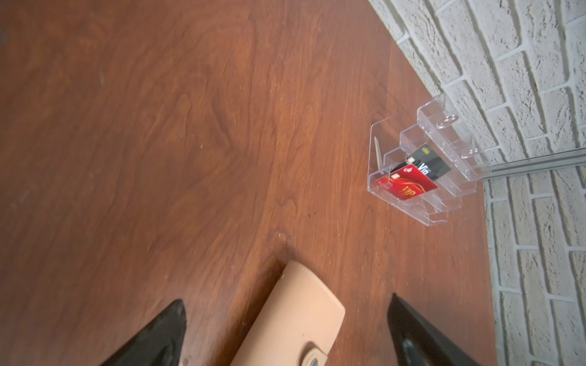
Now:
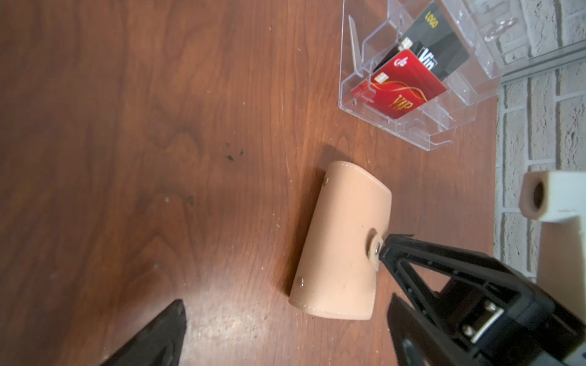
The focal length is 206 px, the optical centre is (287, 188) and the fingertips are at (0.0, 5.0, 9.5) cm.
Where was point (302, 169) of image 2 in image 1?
[345, 227]
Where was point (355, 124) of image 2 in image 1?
[376, 201]
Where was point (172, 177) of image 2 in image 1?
[283, 222]
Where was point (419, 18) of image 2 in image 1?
[419, 149]
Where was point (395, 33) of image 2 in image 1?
[404, 154]
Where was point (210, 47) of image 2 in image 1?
[305, 155]
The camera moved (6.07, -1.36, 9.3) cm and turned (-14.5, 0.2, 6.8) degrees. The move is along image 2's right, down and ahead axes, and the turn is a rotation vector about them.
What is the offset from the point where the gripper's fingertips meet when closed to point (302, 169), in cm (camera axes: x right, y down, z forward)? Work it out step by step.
In image 1: (345, 227)
Lens distortion: small
Corrected for the turn = (345, 227) rotated by (14.5, -0.2, -6.8) degrees = (345, 168)
Disparity in x = 345 − 302 = 43 px
Pixels from centre = 345 − 287 = 58 px
Depth = (focal length × move right − pixels from centre × move ahead) / disparity = (206 × 6.07 − 58 × 9.3) / 43 = (1250.42 − 539.4) / 43 = 711.02 / 43 = 16.5 cm
Right of the camera = (x − centre x) × depth / focal length = (302 − 287) × 16.5 / 206 = 1.2 cm
Down from the camera = (y − centre y) × depth / focal length = (169 − 188) × 16.5 / 206 = -1.5 cm
Offset = (right, down, depth) − fingertips = (1.2, -1.5, 16.5) − (0.0, 5.0, 9.5) = (1.2, -6.5, 7.0) cm
Between the fingers? no
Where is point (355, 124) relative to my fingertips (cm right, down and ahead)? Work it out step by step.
In image 1: (376, 201)
Lens distortion: small
Corrected for the turn = (376, 201) rotated by (14.5, -0.2, -6.8) degrees = (375, 138)
Disparity in x = 375 − 355 = 20 px
Pixels from centre = 375 − 287 = 88 px
Depth = (focal length × move right − pixels from centre × move ahead) / disparity = (206 × 6.07 − 88 × 9.3) / 20 = (1250.42 − 818.4) / 20 = 432.02 / 20 = 21.6 cm
Right of the camera ≈ 7.1 cm
Down from the camera ≈ -6.3 cm
Offset = (right, down, depth) − fingertips = (7.1, -6.3, 21.6) − (0.0, 5.0, 9.5) = (7.1, -11.3, 12.1) cm
Between the fingers? no
